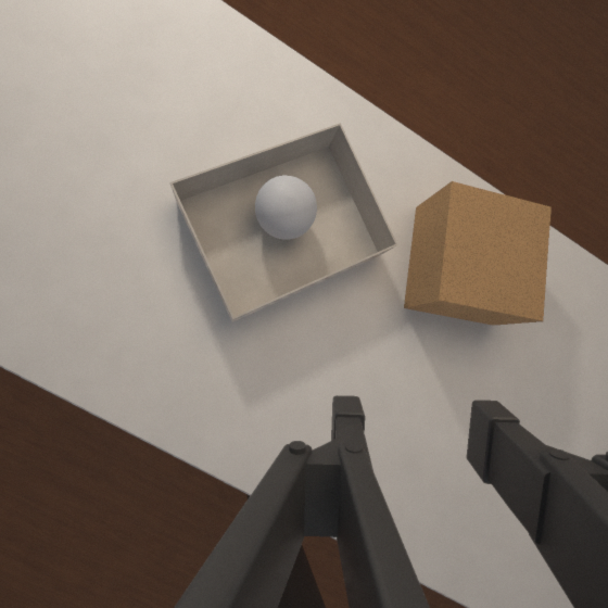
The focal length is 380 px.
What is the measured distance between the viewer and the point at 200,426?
1.429ft

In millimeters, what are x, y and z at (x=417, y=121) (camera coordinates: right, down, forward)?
(481, -775, 1614)

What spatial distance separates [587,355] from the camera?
0.55 metres

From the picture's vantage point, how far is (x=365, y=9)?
162.2 cm

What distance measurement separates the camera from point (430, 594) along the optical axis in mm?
1410

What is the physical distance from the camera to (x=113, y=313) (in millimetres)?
430

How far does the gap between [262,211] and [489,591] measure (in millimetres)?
548

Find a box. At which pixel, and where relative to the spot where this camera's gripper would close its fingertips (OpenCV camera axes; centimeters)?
(479, 256), offset (15.8, -10.0, 29.1)

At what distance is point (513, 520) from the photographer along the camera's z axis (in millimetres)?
499

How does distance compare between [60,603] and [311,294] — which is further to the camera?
[60,603]

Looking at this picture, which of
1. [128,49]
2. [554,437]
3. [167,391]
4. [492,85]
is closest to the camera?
[167,391]

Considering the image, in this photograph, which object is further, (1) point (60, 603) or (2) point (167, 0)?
(1) point (60, 603)

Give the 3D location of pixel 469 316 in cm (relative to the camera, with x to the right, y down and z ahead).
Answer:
(21.0, 1.6, 48.3)

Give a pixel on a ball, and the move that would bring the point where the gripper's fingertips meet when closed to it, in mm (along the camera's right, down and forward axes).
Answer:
[286, 207], offset (-60, -149, 266)

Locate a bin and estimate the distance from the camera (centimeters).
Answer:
(265,257), 46.8 centimeters

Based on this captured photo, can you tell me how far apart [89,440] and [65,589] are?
0.45 metres

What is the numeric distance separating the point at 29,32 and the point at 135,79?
0.12 m

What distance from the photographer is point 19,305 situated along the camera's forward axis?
412 mm

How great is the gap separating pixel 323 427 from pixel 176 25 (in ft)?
1.75

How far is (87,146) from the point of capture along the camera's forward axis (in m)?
0.44
